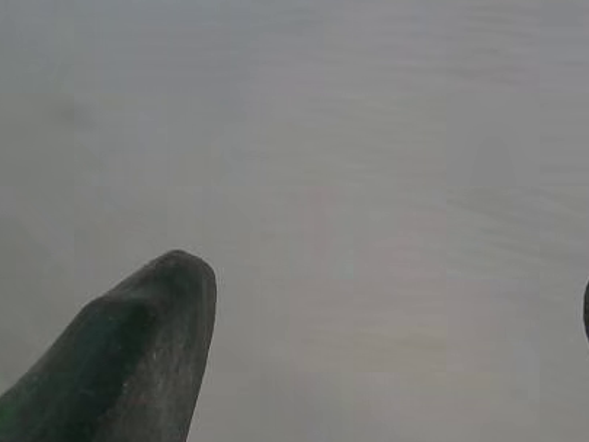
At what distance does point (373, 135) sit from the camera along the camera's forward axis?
0.228 m

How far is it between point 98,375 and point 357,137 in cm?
18.2

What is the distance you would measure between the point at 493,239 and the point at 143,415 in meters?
0.167

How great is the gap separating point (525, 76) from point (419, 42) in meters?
0.038

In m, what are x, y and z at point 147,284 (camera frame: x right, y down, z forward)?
(-0.020, 0.009, 0.084)

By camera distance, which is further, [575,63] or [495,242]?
[495,242]

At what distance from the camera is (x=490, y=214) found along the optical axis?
0.676ft

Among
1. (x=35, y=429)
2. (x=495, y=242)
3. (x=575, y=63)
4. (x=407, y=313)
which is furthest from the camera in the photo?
(x=407, y=313)

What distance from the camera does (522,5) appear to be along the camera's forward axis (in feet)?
0.561

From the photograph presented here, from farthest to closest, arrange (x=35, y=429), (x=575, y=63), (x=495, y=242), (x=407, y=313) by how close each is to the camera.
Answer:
(x=407, y=313) → (x=495, y=242) → (x=575, y=63) → (x=35, y=429)

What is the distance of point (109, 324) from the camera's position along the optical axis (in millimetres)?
72

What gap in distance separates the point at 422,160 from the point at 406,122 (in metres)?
0.015

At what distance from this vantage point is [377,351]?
0.280m

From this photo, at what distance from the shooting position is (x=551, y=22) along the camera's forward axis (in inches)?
6.59

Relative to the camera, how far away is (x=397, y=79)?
0.210 m

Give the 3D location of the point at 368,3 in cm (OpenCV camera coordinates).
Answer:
(2.6, -7.5, 20.5)

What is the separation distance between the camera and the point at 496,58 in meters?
0.183

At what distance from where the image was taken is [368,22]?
0.683 ft

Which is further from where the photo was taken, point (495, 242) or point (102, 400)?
point (495, 242)

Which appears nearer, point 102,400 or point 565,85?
point 102,400

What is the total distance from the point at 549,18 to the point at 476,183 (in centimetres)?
6.0

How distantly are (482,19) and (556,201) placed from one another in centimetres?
6.3

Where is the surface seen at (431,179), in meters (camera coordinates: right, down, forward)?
(0.051, -0.015, 0.218)
